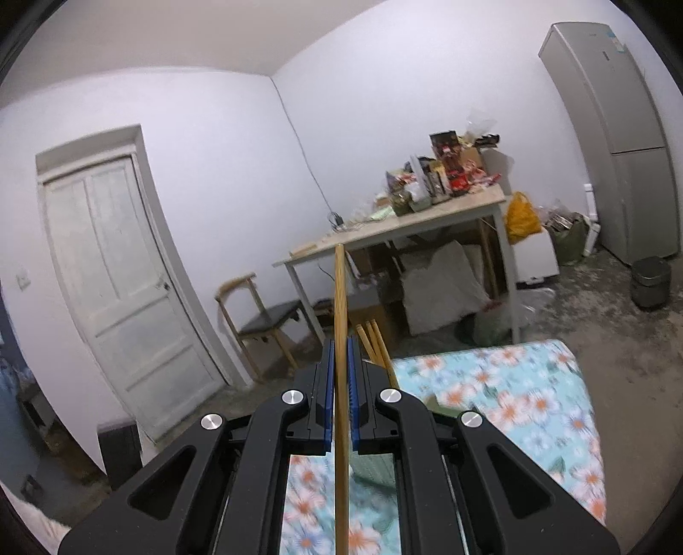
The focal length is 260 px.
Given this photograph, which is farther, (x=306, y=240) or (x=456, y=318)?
(x=306, y=240)

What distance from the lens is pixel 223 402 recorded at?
1570mm

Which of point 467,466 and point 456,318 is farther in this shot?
point 456,318

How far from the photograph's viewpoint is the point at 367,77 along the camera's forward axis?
1866mm

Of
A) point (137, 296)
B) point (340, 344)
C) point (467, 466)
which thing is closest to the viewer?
point (467, 466)

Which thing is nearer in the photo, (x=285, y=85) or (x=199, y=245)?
(x=199, y=245)

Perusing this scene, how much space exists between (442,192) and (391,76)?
1445 millimetres

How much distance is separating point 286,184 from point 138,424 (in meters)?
2.331

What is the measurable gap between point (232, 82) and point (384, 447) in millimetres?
2964

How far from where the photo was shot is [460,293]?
1.449 meters

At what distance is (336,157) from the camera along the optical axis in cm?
239.7

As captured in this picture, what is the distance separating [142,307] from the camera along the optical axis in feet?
4.634

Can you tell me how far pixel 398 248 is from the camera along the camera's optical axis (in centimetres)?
217.5

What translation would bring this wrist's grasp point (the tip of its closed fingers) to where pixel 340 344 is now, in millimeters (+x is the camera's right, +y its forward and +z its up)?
(0, -16, 9)

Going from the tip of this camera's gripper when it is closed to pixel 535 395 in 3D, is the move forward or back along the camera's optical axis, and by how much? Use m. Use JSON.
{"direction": "forward", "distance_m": 0.155}

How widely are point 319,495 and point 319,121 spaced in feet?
9.235

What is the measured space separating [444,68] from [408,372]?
2313 mm

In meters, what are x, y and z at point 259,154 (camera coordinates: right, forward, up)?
(-0.707, 2.097, 1.153)

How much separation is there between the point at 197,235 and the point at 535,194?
2533 millimetres

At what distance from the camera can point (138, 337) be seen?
1352 millimetres

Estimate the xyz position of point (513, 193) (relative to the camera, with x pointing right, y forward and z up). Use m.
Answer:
(1.389, 1.660, 0.707)

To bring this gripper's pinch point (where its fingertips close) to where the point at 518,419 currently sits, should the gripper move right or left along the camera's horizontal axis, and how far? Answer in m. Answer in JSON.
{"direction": "right", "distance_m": 0.251}

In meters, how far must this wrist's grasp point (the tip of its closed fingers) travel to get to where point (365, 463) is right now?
0.224

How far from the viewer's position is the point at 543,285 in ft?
4.307

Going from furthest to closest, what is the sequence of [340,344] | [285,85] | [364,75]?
[285,85] > [364,75] > [340,344]

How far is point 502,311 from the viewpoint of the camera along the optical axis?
109.3 centimetres

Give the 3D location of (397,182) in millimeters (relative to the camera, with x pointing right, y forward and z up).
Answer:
(439, 1826, 739)
